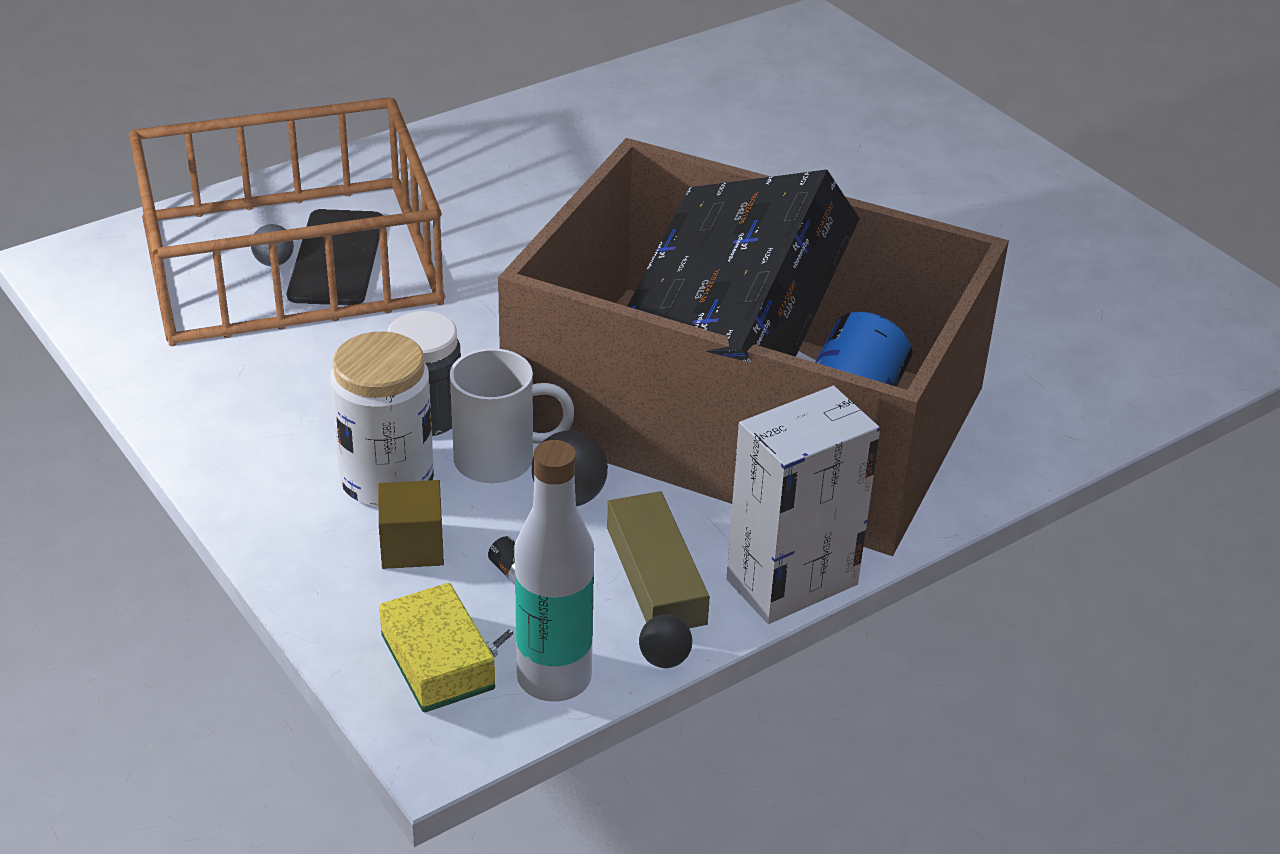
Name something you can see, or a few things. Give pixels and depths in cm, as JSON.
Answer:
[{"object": "jar", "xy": [381, 413], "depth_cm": 160.3}, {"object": "bolt", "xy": [499, 642], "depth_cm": 154.3}]

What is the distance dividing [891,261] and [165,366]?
2.267 feet

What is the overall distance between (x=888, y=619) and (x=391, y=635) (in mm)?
1193

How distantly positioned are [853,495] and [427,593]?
0.352 metres

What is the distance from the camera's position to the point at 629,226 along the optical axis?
6.184 ft

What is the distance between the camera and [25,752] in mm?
2366

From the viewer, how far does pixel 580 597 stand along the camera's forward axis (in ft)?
4.746

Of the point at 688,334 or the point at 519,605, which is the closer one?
the point at 519,605

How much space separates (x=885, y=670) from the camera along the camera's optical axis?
2514 mm

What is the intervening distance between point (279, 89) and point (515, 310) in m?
2.102

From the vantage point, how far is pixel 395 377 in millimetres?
1596

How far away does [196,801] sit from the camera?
7.596 ft

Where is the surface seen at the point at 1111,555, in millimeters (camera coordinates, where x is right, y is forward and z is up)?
(663, 2697, -181)

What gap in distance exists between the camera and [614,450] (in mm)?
1718

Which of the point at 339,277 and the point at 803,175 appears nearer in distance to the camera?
the point at 803,175

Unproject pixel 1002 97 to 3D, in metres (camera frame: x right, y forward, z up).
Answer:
(0.695, 3.677, 0.631)

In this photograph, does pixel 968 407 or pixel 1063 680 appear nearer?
pixel 968 407

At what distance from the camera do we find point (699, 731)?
2424 mm
